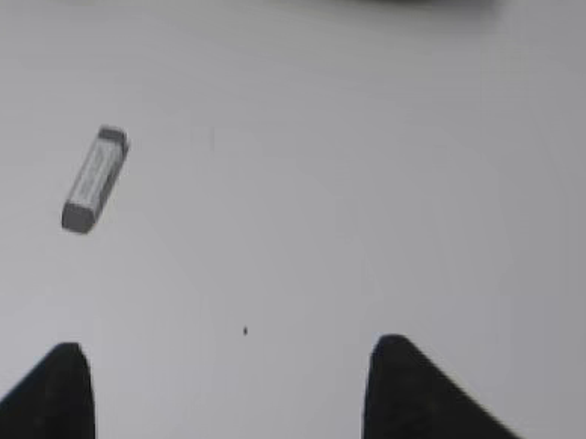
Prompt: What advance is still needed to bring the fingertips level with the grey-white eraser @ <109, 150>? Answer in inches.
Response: 11.0 in more.

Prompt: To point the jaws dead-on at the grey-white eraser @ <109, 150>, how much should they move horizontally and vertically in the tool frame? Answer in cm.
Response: Move the gripper 6.1 cm to the left and 4.4 cm down.

